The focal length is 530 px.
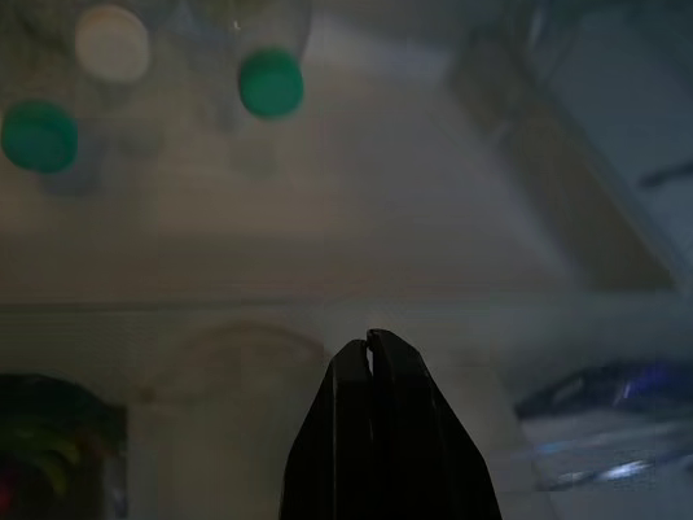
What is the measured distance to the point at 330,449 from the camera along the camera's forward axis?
0.075m

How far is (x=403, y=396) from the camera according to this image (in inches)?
3.20

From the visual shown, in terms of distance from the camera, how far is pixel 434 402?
0.082 metres

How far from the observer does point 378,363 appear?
3.65 inches

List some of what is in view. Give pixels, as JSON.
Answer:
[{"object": "white cap", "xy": [113, 40]}]

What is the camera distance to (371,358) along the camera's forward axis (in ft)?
0.319
